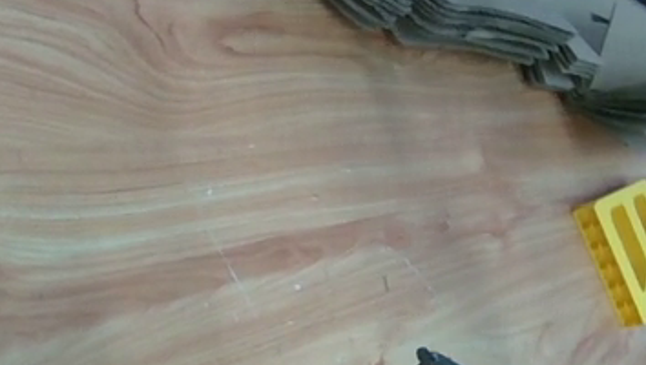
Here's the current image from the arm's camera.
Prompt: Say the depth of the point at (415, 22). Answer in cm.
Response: In this image, the depth of the point at (415, 22) is roughly 42.0 centimeters.

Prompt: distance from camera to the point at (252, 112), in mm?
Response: From the viewpoint of this photo, the point at (252, 112) is 336 millimeters away.

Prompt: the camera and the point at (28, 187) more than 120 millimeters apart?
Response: yes

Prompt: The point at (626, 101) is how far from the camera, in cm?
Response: The camera is separated from the point at (626, 101) by 60.8 centimeters.

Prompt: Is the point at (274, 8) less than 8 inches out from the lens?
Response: no

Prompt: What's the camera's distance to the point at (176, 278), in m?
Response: Measured from the camera, the point at (176, 278) is 0.275 meters away.

